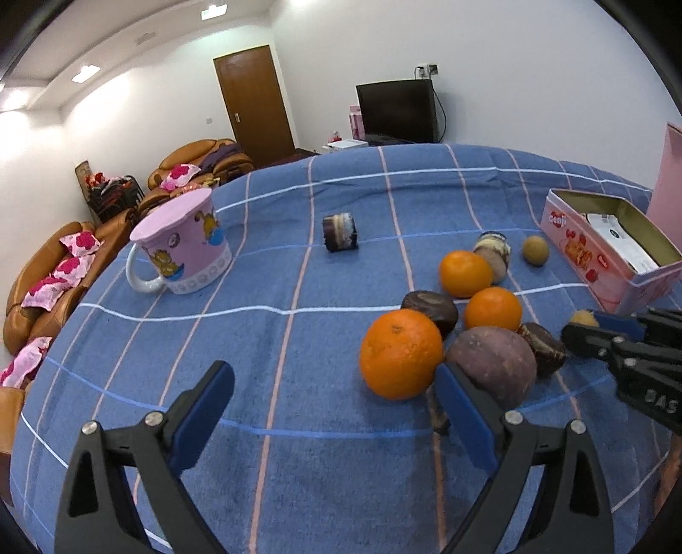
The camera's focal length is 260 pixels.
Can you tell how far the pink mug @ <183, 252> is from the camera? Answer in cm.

21.9 cm

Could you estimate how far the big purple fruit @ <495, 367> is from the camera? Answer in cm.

9.3 cm

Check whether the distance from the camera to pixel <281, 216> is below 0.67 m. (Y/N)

Y

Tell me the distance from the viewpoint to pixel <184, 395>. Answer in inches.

3.0 in

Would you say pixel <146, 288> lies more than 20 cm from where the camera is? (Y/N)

Y

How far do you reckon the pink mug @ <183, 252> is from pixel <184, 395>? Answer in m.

0.183 m

